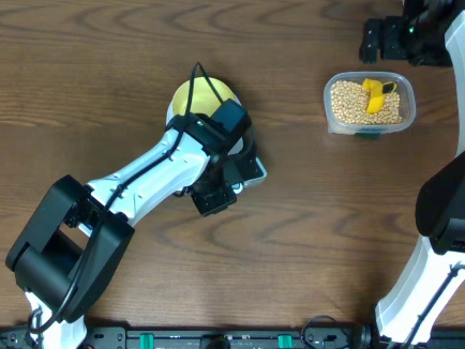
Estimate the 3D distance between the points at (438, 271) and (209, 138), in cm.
30.9
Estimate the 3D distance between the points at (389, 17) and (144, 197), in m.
0.491
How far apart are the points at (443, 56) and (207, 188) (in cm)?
40.6
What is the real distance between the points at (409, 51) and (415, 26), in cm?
4.8
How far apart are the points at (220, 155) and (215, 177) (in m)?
0.110
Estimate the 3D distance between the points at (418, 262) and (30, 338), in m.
0.514
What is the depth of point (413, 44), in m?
0.702
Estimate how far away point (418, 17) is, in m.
0.688
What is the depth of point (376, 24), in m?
0.757
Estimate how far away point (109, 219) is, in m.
0.464
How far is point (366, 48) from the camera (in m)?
0.758
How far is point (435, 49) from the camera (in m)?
0.688
